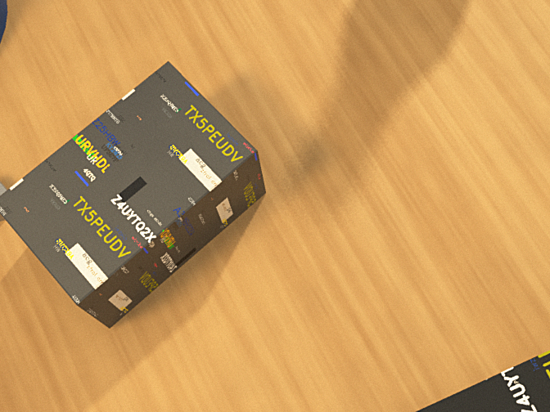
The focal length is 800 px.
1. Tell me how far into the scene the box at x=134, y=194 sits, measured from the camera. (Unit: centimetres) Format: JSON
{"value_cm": 42.1}
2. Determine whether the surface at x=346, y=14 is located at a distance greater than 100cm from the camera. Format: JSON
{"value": false}
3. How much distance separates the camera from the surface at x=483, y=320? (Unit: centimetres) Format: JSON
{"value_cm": 45.6}
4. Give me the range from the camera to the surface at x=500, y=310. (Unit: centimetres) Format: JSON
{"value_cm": 45.7}
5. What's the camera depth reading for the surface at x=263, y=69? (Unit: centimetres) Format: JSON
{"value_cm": 51.7}
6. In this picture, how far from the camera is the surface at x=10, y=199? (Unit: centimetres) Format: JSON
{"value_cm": 42.4}
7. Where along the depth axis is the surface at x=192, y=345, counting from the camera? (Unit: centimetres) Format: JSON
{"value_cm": 46.1}
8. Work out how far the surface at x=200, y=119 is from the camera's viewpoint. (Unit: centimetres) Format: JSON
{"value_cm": 43.3}
